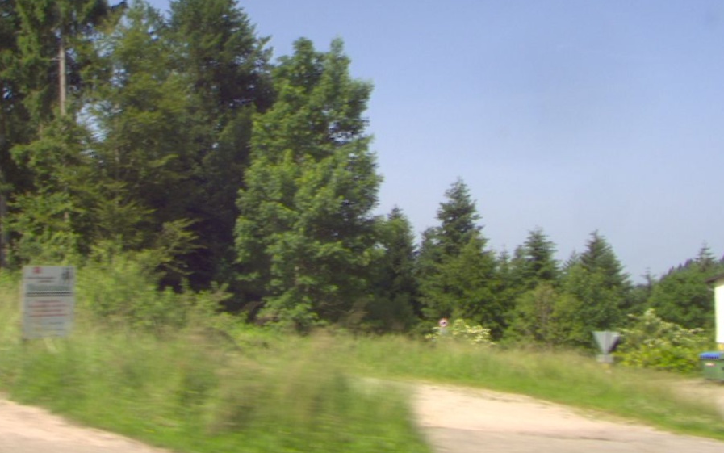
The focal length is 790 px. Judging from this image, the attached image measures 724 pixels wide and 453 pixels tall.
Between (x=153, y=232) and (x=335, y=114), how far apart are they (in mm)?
10089

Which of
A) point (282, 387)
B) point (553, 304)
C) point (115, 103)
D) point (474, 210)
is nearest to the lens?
point (282, 387)

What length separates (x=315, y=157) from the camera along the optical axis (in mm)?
35429

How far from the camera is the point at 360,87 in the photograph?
3576cm

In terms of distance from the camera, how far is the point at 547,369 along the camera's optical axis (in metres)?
27.8

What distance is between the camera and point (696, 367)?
45.1 m

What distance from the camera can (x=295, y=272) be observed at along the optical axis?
3435 cm

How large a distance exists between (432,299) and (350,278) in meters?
35.7

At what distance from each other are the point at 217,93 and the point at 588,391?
126ft

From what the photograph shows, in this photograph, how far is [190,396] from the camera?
323 inches

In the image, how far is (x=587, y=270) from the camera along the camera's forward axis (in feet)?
235

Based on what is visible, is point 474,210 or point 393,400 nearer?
point 393,400

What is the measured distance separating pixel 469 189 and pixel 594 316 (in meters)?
14.6

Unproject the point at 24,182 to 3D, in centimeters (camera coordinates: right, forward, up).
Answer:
(-1859, 4145, 239)

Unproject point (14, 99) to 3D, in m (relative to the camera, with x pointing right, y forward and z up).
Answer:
(-18.24, 39.48, 6.52)

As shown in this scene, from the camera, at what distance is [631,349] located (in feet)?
175

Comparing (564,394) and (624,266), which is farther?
(624,266)

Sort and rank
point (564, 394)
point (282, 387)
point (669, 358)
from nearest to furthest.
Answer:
point (282, 387) < point (564, 394) < point (669, 358)

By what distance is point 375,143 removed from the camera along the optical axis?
36.1 m

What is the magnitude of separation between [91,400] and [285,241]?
2425 cm

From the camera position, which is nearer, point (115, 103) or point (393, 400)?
point (393, 400)

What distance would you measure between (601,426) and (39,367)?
15015mm

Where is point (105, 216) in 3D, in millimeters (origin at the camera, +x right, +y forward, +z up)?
(-10687, 31863, 456)
